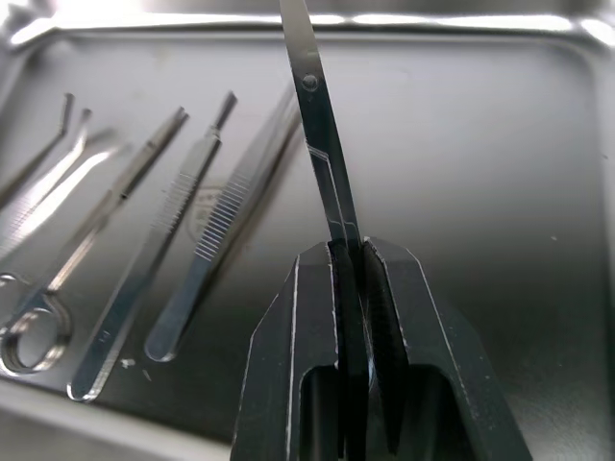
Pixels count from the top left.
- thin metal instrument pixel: (317, 125)
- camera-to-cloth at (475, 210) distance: Cloth not visible
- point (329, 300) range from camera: 0.069 metres
